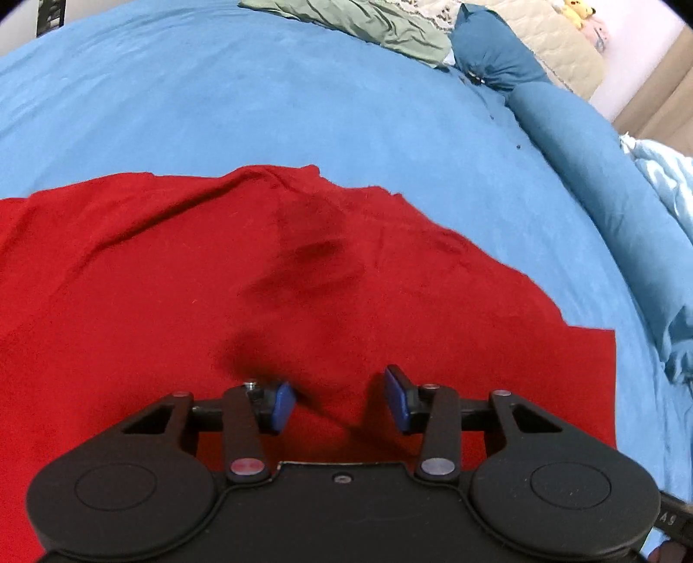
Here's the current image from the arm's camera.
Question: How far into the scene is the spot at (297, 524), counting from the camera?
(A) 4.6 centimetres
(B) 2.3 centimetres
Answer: A

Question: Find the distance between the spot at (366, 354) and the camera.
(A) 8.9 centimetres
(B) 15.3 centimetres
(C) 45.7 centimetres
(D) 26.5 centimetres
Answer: B

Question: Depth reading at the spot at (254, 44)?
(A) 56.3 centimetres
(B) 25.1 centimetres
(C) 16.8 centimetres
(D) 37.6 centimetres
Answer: D

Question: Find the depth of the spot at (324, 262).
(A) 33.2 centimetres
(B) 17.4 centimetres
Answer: B

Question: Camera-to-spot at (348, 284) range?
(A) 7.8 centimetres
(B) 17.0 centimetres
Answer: B

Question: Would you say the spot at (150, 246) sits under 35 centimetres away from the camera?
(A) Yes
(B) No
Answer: A

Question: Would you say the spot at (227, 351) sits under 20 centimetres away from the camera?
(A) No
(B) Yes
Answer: B

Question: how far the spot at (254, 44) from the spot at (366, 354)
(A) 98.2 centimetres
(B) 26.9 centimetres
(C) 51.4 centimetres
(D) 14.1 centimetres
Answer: C

